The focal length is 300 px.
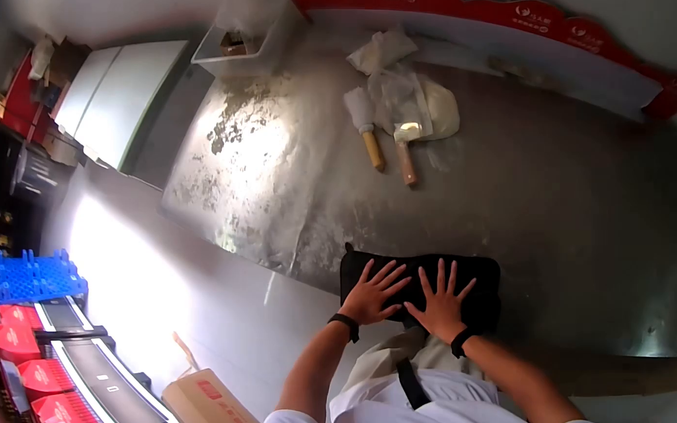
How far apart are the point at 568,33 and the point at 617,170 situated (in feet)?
1.360

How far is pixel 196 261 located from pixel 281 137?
1.320 m

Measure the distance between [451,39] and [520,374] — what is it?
2.860 ft

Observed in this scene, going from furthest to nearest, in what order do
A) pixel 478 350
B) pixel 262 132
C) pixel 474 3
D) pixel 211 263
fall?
pixel 211 263, pixel 262 132, pixel 474 3, pixel 478 350

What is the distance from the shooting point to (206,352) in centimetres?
177.8

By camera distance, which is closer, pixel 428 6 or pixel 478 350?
pixel 478 350

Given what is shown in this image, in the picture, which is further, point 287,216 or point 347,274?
point 287,216

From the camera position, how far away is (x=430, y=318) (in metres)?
0.590

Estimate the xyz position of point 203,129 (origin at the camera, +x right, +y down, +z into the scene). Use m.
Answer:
(-0.468, -0.264, 0.913)

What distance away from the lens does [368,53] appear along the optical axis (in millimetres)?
783

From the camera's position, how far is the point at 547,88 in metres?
0.648

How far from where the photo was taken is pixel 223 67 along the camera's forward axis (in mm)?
925

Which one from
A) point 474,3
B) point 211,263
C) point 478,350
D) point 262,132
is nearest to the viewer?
point 478,350

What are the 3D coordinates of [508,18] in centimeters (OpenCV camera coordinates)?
(42.0, -51.4, 57.1)

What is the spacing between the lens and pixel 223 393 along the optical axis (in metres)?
1.426

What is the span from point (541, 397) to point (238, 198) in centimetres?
82.4

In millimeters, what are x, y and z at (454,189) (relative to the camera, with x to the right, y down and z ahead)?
(280, -52, 685)

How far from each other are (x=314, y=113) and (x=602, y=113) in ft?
2.849

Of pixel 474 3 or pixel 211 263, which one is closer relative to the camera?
pixel 474 3

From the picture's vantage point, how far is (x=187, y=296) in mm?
1608

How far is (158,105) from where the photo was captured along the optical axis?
3.511ft

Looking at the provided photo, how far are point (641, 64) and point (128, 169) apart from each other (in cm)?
187.3

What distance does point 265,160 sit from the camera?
0.822 meters
